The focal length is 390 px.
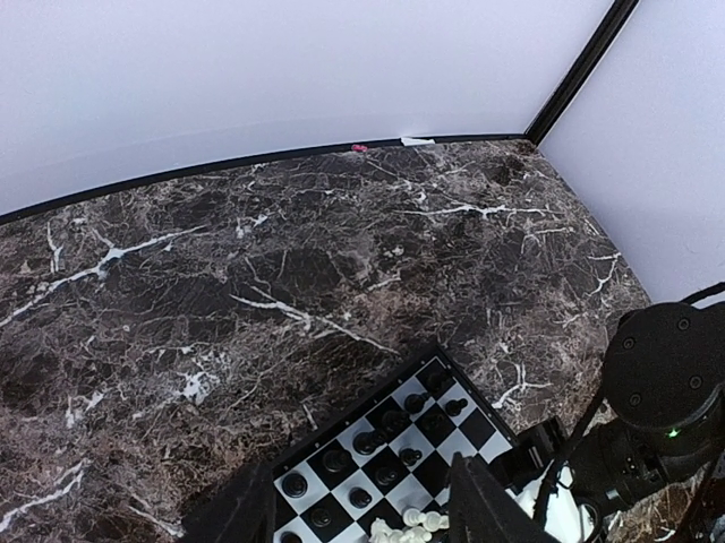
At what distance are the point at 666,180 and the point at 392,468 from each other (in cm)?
68.7

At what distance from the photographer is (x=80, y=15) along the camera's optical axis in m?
0.229

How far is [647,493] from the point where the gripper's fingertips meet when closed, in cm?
19.2

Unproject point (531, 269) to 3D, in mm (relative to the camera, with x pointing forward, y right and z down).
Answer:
(496, 246, -5)

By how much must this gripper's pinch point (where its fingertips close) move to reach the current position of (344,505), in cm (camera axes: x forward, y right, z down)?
(17.5, -0.8, 12.7)

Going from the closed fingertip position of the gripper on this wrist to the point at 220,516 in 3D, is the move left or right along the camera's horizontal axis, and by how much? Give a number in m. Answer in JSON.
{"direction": "left", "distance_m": 0.030}

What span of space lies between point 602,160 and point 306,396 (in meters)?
0.719

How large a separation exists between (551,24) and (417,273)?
1.611ft

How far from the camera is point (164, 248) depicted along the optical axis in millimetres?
364

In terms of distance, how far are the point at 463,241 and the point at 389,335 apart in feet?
0.590

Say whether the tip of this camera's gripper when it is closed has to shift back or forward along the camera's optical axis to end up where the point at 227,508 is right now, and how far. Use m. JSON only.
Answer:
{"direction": "back", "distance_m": 0.024}

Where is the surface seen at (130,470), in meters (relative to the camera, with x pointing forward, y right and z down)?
(0.248, -0.176, 0.157)

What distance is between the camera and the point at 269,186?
0.446 meters

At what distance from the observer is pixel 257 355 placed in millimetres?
334

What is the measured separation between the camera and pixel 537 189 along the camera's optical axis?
613 millimetres

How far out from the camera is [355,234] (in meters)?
0.440

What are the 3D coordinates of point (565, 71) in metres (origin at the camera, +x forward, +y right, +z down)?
(0.628, 0.428, -0.405)

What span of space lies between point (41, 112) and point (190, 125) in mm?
174

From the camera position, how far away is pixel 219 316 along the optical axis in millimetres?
343

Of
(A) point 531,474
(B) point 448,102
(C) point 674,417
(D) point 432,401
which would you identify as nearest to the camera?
(C) point 674,417

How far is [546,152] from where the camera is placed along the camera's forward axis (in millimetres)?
768

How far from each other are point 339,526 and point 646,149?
76.9 centimetres

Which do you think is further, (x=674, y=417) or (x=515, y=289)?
(x=515, y=289)

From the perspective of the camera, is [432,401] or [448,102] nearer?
[432,401]

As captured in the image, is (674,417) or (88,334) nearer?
(674,417)

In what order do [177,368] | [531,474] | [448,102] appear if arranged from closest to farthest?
[531,474] → [177,368] → [448,102]

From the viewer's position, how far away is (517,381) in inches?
15.42
